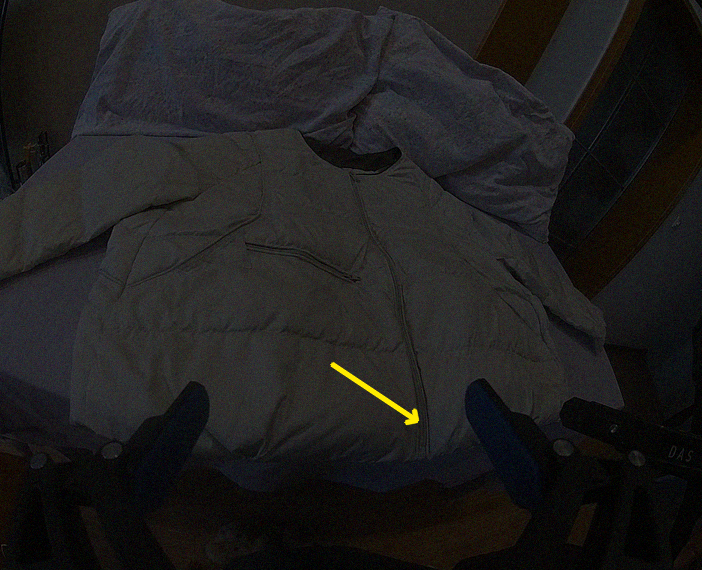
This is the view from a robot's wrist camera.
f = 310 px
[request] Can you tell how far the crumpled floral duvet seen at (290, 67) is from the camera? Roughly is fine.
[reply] 0.46 meters
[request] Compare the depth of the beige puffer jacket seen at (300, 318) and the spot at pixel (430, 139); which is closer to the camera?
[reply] the beige puffer jacket seen at (300, 318)
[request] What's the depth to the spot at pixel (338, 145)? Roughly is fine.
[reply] 0.57 meters
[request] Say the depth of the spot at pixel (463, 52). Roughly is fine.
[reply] 0.50 meters
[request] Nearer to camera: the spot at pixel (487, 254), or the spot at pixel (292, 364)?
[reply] the spot at pixel (292, 364)
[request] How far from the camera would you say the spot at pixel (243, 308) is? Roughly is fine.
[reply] 0.22 meters
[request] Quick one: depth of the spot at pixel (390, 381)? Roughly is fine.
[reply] 0.25 meters
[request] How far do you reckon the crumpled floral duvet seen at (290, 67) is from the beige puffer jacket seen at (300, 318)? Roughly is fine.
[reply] 0.49 meters
